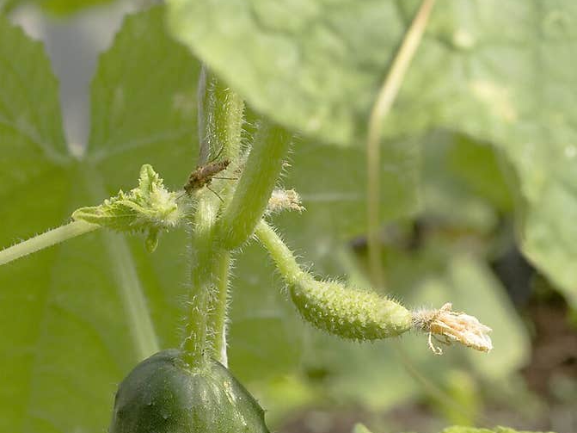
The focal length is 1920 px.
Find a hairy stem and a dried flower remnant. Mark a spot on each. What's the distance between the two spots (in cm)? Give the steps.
Hairy stem: pixel (205, 228), depth ≈ 41.8 cm
Dried flower remnant: pixel (453, 328), depth ≈ 40.1 cm
Gap in the image plane ≈ 5.7 cm
Depth gap = 41.8 − 40.1 = 1.7 cm
Distance = √(gap in the image plane² + depth gap²) = √(5.7² + 1.7²) = 5.9 cm
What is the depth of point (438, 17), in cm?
37.0
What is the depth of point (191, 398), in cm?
41.9
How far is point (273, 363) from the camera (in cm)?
56.8
